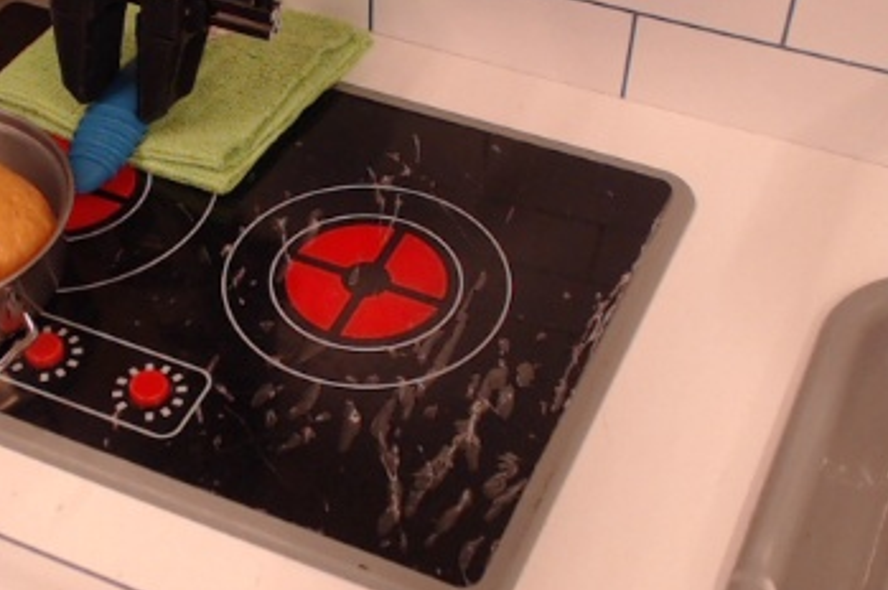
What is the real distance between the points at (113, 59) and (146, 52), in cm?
3.6
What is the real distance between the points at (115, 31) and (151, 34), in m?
0.037
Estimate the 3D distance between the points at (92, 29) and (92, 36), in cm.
0.3
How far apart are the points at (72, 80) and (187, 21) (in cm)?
5.0
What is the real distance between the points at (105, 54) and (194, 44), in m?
0.032
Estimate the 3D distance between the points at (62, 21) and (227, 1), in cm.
5.7
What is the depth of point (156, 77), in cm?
50.9
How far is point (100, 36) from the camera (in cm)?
52.2
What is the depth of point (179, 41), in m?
0.499
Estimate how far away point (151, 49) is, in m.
0.503
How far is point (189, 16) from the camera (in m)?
0.497
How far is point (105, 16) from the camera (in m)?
0.523
